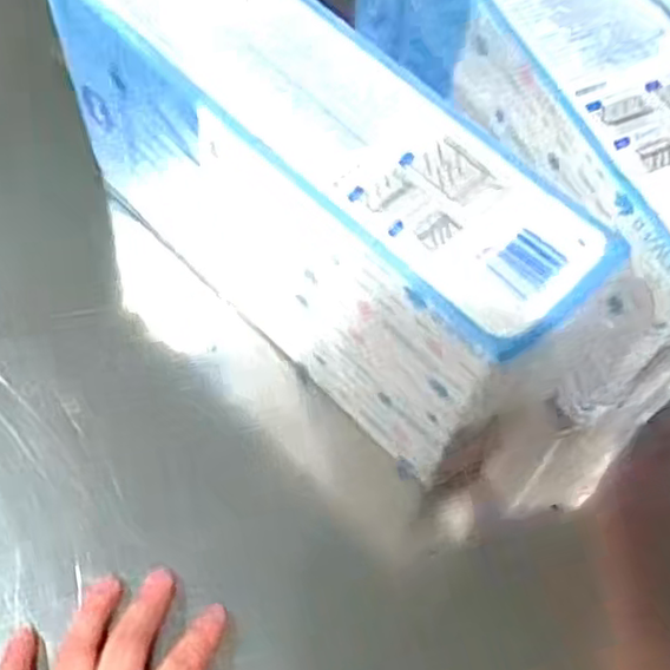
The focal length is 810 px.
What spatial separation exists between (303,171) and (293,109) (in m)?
0.034

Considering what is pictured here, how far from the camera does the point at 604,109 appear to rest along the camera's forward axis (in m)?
0.399

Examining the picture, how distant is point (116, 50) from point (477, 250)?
211 mm

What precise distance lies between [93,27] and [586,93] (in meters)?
0.246

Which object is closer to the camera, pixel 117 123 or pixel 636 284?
pixel 636 284

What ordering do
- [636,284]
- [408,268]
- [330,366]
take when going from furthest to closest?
1. [330,366]
2. [636,284]
3. [408,268]

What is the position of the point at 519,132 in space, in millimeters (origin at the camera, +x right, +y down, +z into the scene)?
(95, -103, 432)

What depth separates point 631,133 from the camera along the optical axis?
39.2 cm

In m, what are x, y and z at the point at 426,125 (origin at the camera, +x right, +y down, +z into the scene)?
(0.042, -0.095, 0.385)

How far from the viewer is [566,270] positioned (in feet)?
1.134

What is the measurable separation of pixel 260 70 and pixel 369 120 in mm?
56

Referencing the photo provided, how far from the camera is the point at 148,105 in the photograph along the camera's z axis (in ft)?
1.394

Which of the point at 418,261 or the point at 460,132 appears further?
the point at 460,132

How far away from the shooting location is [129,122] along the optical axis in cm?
45.5

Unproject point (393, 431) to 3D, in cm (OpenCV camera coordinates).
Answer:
(3.2, 5.3, 44.2)

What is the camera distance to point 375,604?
710mm

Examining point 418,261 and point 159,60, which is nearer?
point 418,261

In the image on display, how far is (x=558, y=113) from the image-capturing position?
40.4 centimetres

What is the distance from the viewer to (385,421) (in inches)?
17.37

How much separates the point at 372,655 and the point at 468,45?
51.0 centimetres

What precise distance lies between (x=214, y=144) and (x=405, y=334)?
0.133 m

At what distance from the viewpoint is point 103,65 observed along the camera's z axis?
0.437m

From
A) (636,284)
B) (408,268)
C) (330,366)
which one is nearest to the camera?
(408,268)
